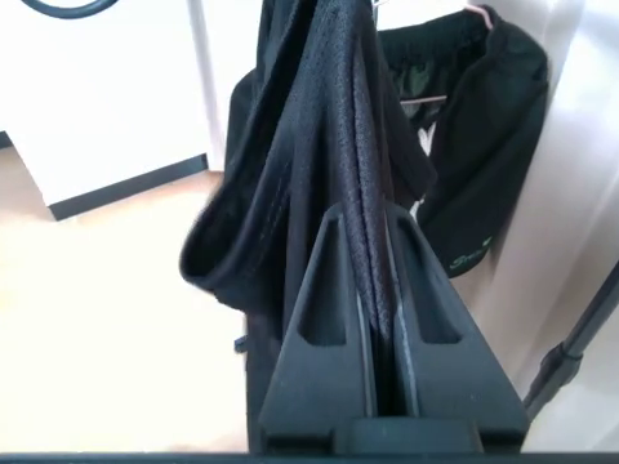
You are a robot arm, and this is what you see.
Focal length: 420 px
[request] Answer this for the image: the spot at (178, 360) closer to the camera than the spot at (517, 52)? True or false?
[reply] false
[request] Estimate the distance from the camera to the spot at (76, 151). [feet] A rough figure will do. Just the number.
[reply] 6
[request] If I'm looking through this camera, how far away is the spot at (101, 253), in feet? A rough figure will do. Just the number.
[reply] 5
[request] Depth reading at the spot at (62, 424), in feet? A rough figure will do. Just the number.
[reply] 4
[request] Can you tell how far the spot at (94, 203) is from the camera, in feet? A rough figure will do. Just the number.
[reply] 6
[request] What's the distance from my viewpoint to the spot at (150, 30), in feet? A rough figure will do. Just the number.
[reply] 5
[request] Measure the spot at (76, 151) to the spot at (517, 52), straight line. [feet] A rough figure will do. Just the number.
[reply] 6
